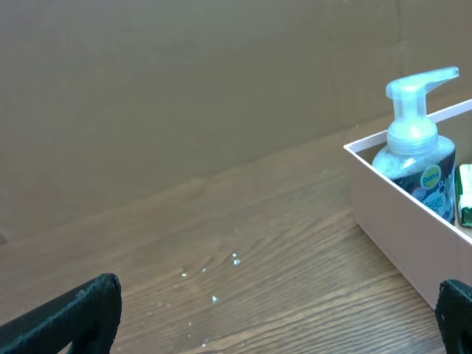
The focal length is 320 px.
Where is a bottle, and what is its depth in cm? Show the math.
Pixel: (413, 161)
Endpoints: (387, 143), (455, 145)
Apparent size = √((455 - 387)² + (145 - 143)²) = 68 px
Actual size ≈ 6.6 cm
Depth = focal length × actual size / apparent size = 320 × 6.6 / 68 = 31.1 cm
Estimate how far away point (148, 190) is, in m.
0.612
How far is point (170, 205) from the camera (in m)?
0.554
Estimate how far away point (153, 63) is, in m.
0.519
